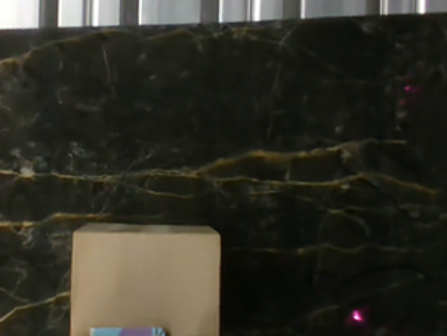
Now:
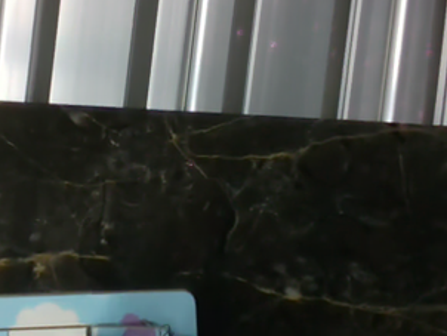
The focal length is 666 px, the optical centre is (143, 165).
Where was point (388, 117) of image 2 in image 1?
[95, 21]
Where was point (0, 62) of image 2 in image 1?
out of view
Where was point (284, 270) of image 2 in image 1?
[19, 153]
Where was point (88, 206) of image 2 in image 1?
out of view
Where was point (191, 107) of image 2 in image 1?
out of view
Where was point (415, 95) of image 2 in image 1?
[113, 2]
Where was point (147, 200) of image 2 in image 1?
out of view
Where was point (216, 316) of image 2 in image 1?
out of view
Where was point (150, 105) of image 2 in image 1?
out of view
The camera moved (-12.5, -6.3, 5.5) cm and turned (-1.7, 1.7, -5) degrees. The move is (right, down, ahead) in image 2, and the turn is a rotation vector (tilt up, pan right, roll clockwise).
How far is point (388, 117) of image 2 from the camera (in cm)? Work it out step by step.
Match in image 1: (95, 21)
Lens distortion: small
With the camera's turn undone = (95, 21) rotated by (1.7, -1.7, 5) degrees = (88, -5)
Disparity in x = 88 - 388 = -300 px
Pixels from centre = 88 - 143 = -55 px
Depth = (focal length * move right - pixels from centre * move ahead) / disparity = (666 * (-12.5) - (-55) * 5.5) / (-300) = (-8325 - (-302.5)) / (-300) = -8022.5 / (-300) = 26.7 cm
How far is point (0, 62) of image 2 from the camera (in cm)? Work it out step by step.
Match in image 1: out of view, so can't triangulate
Depth by eye ~ 26.7 cm
